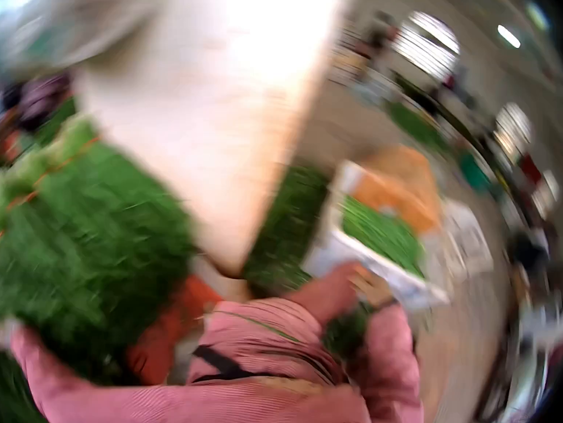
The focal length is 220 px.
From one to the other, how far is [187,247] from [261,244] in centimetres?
34.7

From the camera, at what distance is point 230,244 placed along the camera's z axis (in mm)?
709

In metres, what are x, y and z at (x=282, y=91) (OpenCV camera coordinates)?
(0.006, -0.183, 0.308)

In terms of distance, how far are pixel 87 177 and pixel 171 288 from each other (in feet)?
1.625

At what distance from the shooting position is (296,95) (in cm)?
30.6

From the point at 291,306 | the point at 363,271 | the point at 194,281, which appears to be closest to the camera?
the point at 291,306

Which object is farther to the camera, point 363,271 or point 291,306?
point 363,271

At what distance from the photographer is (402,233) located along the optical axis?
0.949m

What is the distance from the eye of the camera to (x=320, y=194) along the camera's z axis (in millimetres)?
1361

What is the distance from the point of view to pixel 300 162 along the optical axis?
4.383 feet

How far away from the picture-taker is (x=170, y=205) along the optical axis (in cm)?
58.4

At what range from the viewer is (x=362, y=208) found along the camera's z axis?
0.939 m

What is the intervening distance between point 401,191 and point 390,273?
41.1 centimetres

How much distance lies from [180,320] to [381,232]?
2.937 ft

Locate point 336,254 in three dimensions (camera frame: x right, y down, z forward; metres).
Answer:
(0.190, 0.148, 0.748)

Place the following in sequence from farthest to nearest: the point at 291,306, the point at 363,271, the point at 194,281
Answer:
the point at 194,281 > the point at 363,271 > the point at 291,306

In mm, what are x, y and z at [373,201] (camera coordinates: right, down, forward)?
(421, -45, 956)

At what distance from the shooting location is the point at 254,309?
0.471 meters

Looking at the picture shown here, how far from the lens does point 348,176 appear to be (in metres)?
0.952

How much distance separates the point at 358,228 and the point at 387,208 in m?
0.184

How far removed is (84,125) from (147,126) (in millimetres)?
261

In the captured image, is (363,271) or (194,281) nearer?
(363,271)

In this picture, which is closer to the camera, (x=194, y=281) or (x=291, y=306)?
(x=291, y=306)
